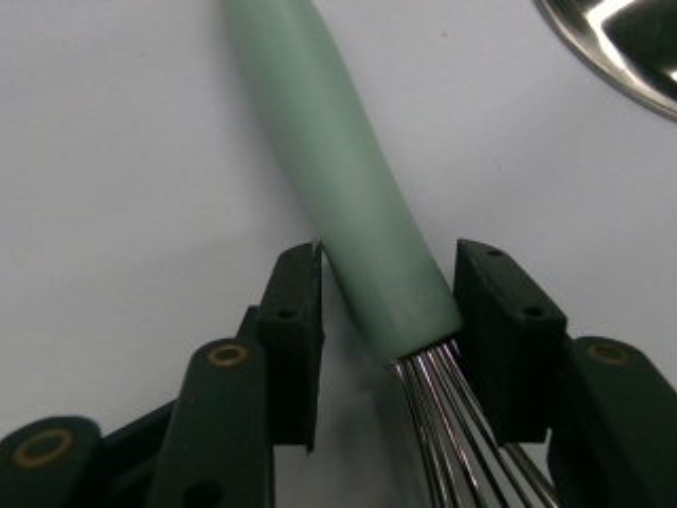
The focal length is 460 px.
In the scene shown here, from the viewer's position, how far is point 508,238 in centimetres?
12.5

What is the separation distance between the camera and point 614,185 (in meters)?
0.130

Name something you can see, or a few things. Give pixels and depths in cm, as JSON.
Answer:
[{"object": "pale green handle", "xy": [348, 180], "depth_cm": 8.9}]

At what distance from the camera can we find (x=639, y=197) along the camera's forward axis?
0.425 ft

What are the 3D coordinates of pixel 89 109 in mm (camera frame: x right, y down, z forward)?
(-68, -40, 125)

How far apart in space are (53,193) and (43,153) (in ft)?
0.039

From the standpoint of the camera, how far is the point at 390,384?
4.50 inches

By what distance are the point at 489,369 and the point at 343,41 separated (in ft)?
0.337

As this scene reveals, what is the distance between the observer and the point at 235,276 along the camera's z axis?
0.117 meters

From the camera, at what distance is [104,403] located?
10.8 cm

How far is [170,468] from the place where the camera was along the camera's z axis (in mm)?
50

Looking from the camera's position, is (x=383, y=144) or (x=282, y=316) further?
(x=383, y=144)

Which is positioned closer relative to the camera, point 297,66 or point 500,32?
point 297,66

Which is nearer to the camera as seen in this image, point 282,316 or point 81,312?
point 282,316

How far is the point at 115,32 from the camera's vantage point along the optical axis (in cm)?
13.1

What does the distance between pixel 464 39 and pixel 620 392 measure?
0.374ft

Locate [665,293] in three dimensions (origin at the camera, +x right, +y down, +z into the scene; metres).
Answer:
(0.089, 0.011, 0.124)

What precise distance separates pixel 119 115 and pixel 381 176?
0.080 meters
